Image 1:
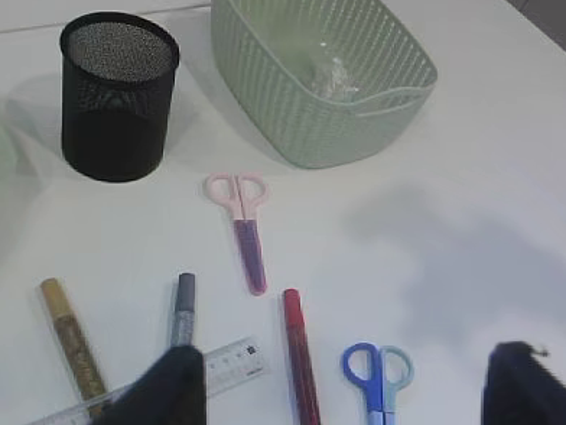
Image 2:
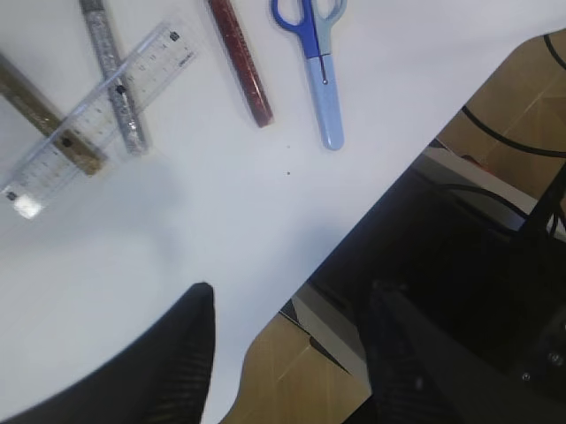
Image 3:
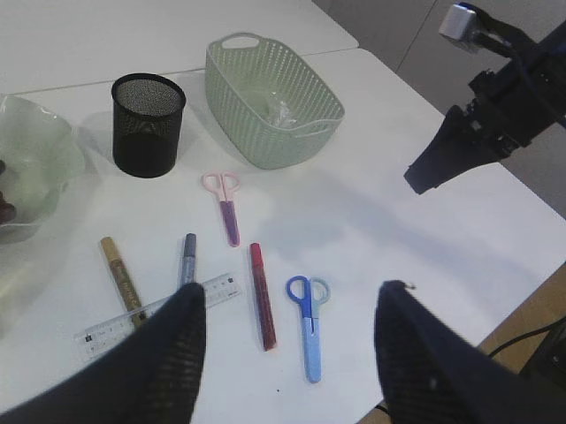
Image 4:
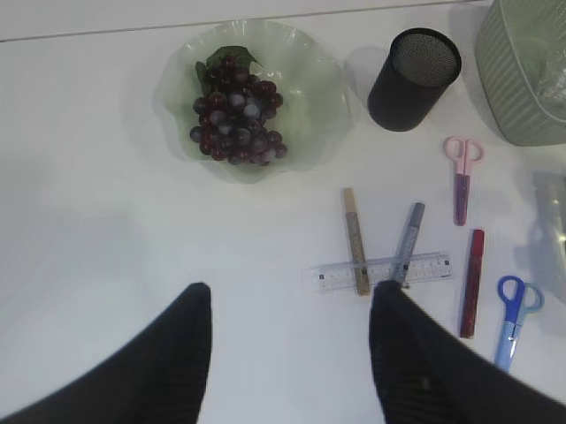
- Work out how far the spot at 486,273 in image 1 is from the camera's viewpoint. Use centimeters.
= 60.0
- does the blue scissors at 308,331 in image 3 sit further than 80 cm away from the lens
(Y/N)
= N
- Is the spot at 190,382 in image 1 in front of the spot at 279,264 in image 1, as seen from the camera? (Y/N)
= Y
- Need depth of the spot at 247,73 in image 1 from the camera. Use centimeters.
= 62.2
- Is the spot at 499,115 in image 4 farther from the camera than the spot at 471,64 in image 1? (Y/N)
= N
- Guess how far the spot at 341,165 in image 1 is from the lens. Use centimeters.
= 64.4
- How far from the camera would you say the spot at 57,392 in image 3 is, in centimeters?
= 7.0
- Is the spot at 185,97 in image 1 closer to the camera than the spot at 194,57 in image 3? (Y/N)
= Y
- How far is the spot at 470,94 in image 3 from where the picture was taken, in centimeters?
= 136.1
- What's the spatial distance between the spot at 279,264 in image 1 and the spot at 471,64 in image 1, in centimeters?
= 40.0
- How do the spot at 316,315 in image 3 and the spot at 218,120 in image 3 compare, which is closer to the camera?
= spot at 316,315 in image 3
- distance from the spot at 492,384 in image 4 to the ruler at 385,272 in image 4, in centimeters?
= 44.4
